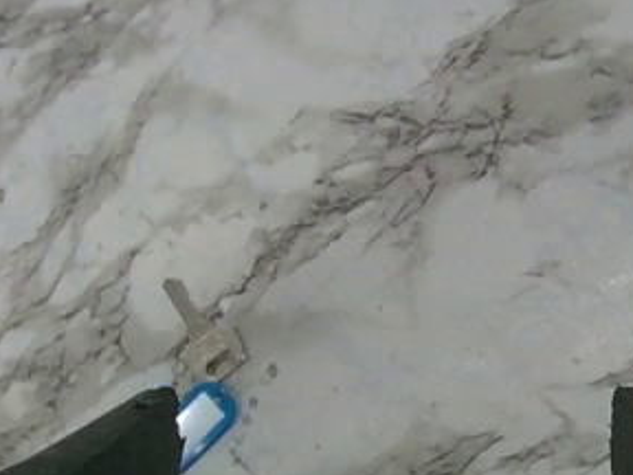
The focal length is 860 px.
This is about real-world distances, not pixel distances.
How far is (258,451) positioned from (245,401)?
22 millimetres

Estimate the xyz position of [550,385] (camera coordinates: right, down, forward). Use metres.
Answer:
(0.090, 0.057, 0.323)

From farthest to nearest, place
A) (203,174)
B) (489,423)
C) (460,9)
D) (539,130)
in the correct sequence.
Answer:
(203,174) → (460,9) → (539,130) → (489,423)

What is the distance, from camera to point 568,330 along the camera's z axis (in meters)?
0.326

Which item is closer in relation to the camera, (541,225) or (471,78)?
(541,225)

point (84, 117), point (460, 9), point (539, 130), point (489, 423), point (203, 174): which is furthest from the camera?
point (84, 117)

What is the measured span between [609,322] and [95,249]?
0.760 feet

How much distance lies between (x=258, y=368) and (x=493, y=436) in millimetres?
104

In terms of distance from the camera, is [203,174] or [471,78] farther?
[203,174]

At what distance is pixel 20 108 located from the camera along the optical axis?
44.3 cm

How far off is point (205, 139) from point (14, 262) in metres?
0.109

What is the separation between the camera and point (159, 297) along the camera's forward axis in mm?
392

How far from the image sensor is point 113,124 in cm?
42.2

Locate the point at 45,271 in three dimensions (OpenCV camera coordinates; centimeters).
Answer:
(-12.4, 1.6, 41.6)

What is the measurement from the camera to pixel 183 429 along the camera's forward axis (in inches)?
14.51

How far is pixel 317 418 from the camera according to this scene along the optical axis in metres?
0.353

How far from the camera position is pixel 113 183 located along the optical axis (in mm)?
414

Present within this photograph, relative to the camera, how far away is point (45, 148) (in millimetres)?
432

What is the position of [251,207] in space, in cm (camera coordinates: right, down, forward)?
(-2.8, -1.3, 38.6)

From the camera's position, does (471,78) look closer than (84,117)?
Yes

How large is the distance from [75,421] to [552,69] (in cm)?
25.7

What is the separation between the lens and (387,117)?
37.4 cm

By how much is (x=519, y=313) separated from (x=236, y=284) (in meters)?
0.124
